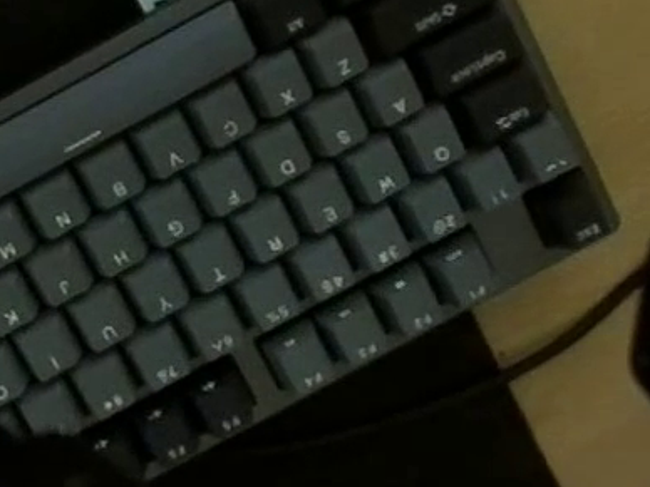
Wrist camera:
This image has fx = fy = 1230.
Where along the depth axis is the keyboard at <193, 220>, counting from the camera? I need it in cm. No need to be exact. 37 cm
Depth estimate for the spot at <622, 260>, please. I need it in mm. 452 mm
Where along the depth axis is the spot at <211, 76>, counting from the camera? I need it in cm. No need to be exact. 36 cm
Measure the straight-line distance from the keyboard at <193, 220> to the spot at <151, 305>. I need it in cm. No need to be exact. 3 cm
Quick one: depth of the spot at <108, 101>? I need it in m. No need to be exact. 0.36 m
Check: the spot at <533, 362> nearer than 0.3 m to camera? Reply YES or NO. NO
